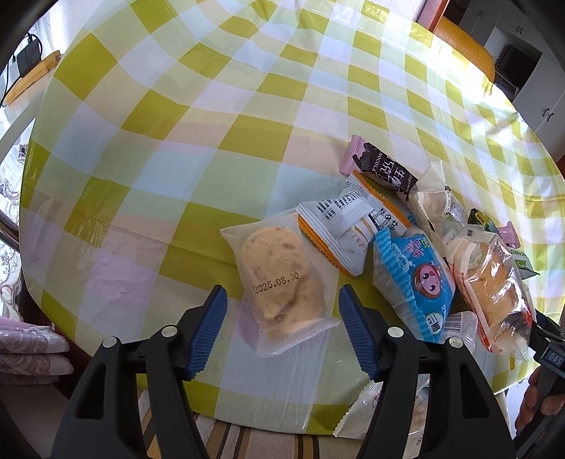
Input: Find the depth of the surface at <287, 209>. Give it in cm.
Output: 15.5 centimetres
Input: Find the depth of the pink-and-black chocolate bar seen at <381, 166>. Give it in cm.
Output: 16.1 centimetres
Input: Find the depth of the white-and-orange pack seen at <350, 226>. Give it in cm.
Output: 12.9 centimetres
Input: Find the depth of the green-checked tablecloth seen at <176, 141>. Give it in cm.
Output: 16.8 centimetres
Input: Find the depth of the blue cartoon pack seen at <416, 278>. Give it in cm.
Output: 10.2 centimetres
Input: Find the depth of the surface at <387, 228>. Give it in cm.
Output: 12.0 centimetres
